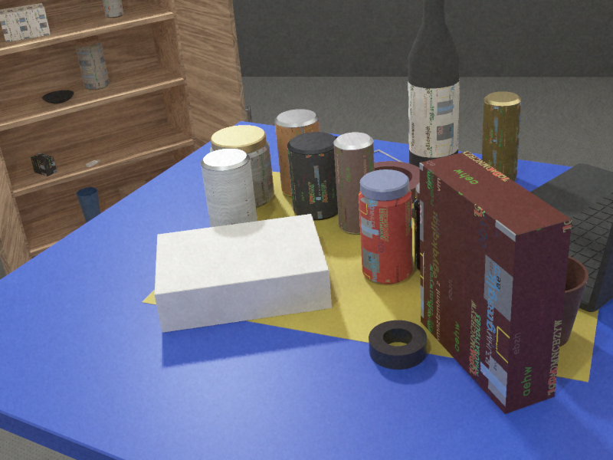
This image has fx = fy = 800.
Q: How far from the camera would you say the box at (240, 273) is in centimeters?
A: 93.8 cm, roughly.
Q: Which is nearest the camera out of the can at (501, 132) and the jar at (385, 226)?
A: Closer: the jar
Q: The spot at pixel (197, 318) closer than 60 cm to the lens? (yes/no)
A: No.
Q: The spot at pixel (55, 182): more than 100 cm from the lens or not? (yes/no)
A: Yes.
Q: Which one's further back, the spot at pixel (505, 163) or the spot at pixel (356, 274)?
A: It's the spot at pixel (505, 163).
Q: Less than 200 cm between the lens and the spot at pixel (308, 293)? (yes/no)
A: Yes.
Q: The spot at pixel (144, 250) or the spot at pixel (249, 264): which one is nearer the camera?
A: The spot at pixel (249, 264).
